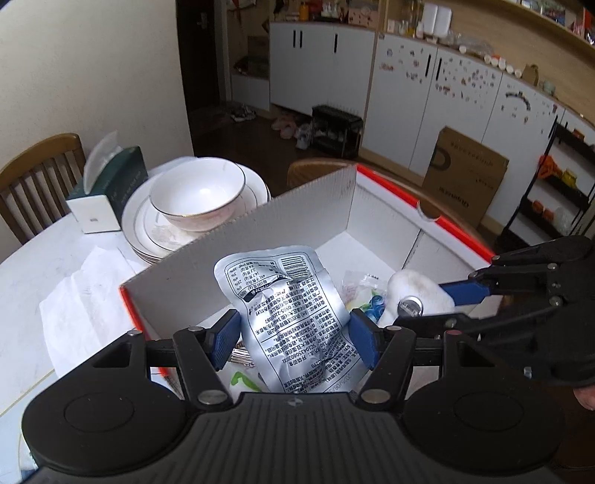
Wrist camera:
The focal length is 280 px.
Point to the open red-edged cardboard box. (Use "none" if it's out of view.) (305, 208)
Depth of the surface at (303, 55) from the viewer? ~70.9 inches
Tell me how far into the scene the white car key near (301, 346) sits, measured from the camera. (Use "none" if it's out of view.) none
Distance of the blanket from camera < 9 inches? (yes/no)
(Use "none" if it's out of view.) none
Give a pixel on a bowl, and its distance along the optical axis in inches. (Use "none" if it's out of view.) (196, 196), 13.3 inches
